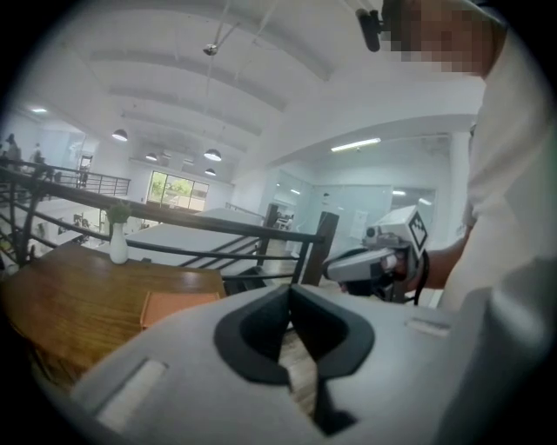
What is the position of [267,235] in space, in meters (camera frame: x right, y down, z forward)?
(-0.139, 0.121, 1.019)

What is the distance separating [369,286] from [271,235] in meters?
0.899

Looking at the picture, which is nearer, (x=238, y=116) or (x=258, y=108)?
(x=258, y=108)

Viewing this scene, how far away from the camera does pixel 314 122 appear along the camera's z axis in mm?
1815

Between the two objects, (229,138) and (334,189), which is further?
(229,138)

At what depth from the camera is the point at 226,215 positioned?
2338 millimetres

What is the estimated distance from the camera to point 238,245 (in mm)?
2547

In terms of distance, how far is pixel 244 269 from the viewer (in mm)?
2616

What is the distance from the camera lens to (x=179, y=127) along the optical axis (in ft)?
12.579

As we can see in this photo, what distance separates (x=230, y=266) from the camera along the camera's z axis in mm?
2458

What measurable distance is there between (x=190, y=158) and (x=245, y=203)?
446.3cm

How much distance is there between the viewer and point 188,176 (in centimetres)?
614.4

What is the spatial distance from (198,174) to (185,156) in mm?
1217

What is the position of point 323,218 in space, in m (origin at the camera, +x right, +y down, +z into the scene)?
(0.442, -0.024, 1.492)

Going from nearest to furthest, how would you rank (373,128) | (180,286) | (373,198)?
(180,286), (373,128), (373,198)

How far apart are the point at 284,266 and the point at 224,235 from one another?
1.853 m

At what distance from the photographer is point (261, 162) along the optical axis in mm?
3449
